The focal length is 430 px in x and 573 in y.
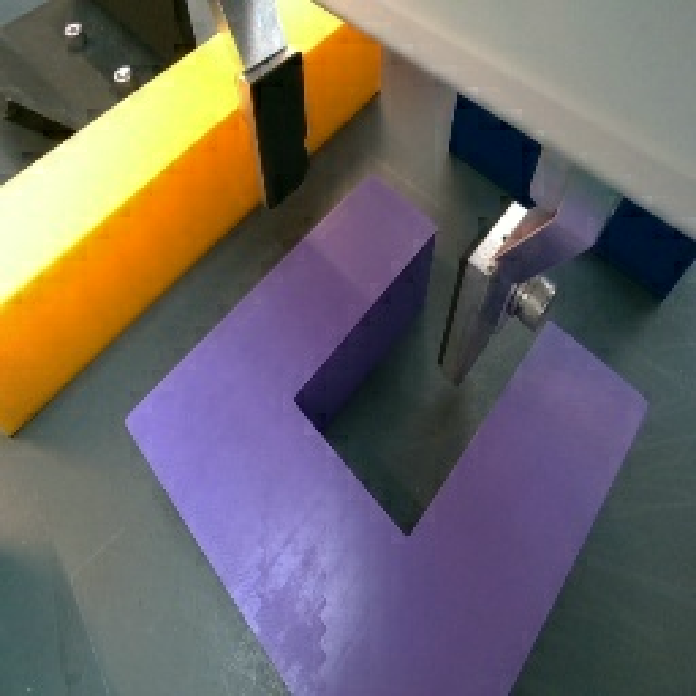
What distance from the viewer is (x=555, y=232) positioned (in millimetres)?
94

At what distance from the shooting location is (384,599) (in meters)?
0.094

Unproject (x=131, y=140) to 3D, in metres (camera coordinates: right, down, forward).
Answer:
(-0.074, -0.056, 0.150)

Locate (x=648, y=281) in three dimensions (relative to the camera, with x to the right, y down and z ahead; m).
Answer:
(0.118, -0.019, 0.161)

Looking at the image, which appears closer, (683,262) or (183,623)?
(183,623)

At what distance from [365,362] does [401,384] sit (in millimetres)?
16

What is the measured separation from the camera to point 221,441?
0.362ft

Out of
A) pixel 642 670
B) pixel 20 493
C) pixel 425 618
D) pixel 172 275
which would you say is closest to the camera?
pixel 425 618

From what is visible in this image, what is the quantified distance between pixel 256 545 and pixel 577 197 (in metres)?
0.090

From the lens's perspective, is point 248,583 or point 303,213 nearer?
point 248,583

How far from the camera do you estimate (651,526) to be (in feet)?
0.419

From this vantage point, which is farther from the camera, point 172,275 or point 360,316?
point 172,275

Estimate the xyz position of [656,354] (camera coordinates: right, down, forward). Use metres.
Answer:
(0.114, 0.002, 0.152)

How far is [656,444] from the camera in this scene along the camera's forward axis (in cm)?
13.8

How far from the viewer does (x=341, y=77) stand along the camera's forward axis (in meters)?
0.192

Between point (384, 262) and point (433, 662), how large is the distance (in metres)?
0.083

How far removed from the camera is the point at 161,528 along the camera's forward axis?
0.131 meters

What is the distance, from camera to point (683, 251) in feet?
0.483

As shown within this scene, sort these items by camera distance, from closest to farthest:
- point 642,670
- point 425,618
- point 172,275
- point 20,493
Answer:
1. point 425,618
2. point 642,670
3. point 20,493
4. point 172,275

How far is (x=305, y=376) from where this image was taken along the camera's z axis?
0.118 m

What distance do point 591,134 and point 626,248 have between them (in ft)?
0.413

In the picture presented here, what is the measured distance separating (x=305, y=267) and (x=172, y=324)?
62 millimetres

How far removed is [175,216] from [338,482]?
101 millimetres
